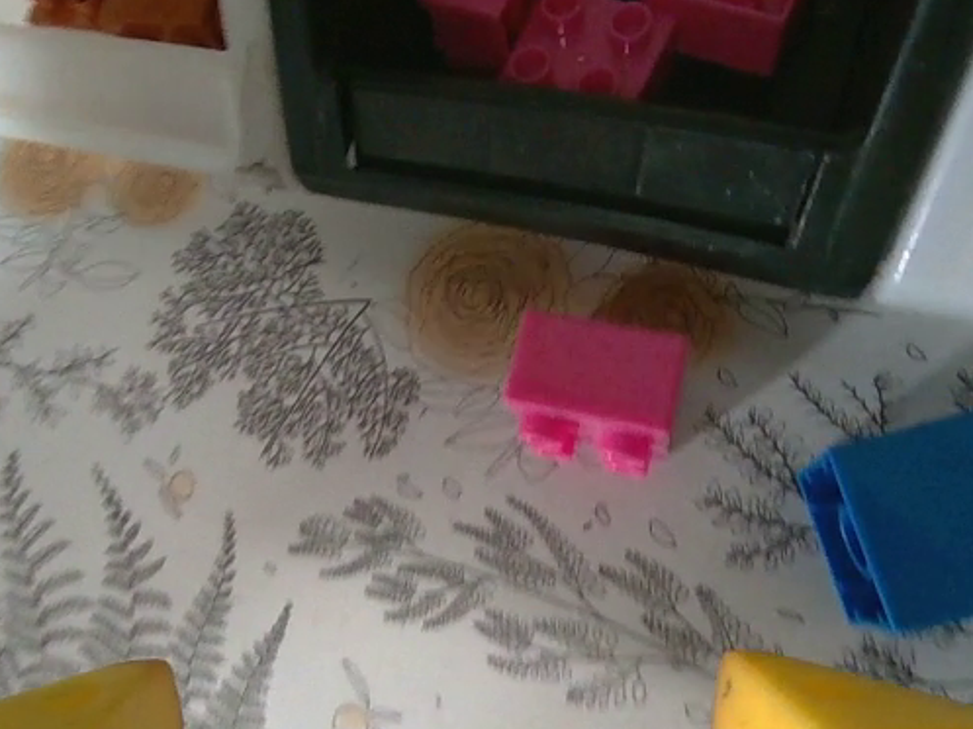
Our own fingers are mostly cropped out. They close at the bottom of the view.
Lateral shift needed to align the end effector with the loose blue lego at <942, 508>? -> 8.1 centimetres to the right
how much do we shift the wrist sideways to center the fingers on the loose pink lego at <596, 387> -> 2.9 centimetres to the right
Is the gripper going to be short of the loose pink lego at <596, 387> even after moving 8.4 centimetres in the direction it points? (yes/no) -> No
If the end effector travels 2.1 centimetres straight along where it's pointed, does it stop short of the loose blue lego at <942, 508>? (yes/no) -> Yes
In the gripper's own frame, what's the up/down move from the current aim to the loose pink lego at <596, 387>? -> 1.5 centimetres up
